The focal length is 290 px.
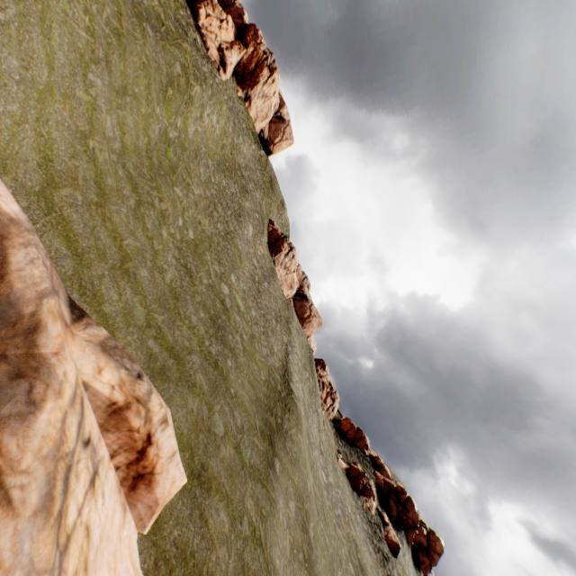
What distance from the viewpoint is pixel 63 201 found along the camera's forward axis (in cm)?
1120

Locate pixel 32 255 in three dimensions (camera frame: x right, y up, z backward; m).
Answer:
(-5.11, 0.66, -5.77)

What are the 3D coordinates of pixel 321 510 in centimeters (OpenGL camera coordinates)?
(300, -1982, -2562)

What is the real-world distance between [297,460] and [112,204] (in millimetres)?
21446

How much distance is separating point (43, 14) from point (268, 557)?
24.0m

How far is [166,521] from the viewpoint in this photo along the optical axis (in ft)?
31.8

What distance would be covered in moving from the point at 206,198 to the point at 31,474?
93.4 feet

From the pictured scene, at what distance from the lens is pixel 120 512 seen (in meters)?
7.57

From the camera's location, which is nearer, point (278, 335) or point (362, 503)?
point (278, 335)

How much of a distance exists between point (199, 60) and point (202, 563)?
38009 millimetres

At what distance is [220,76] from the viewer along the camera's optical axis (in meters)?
53.0

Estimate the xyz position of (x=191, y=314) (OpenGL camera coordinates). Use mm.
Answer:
(-6320, -1734, -18812)

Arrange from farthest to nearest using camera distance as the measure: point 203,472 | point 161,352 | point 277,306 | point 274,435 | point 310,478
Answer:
point 277,306, point 310,478, point 274,435, point 161,352, point 203,472

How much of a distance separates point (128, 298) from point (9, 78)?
27.2 feet

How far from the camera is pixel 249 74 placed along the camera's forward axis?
60.7m

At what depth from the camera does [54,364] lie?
556 cm

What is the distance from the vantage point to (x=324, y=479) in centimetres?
3309

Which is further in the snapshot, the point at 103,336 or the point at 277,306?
the point at 277,306

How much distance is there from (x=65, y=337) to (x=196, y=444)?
30.4 ft

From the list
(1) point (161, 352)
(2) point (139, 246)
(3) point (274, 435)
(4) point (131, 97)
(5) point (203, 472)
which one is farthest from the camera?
(3) point (274, 435)

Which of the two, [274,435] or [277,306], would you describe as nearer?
[274,435]

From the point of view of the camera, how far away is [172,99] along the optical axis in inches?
917

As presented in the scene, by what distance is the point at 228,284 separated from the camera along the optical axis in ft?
89.7
